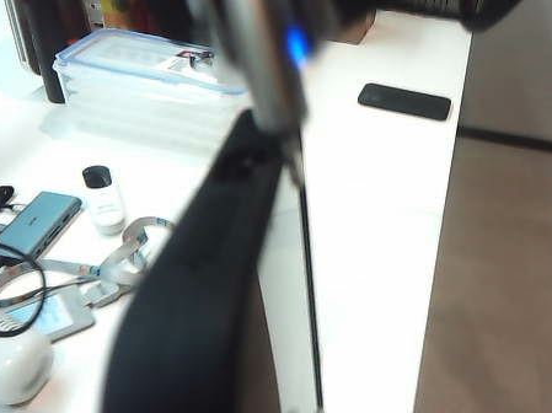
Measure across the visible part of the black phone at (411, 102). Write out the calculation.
Actual size ≈ 16.7 cm
Edge pixels: (360, 92), (449, 110)
Size in the image = √((449 − 360)² + (110 − 92)²) = 91 px
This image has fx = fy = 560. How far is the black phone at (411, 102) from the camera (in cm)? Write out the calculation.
Distance = focal length × actual size ÷ size in the image = 560 × 16.7 ÷ 91 = 102.8 cm
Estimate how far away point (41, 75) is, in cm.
92.6
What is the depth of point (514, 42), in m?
2.215
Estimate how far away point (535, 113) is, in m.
2.365
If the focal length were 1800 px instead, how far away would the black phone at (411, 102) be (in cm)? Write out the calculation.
Distance = focal length × actual size ÷ size in the image = 1800 × 16.7 ÷ 91 = 330.3 cm
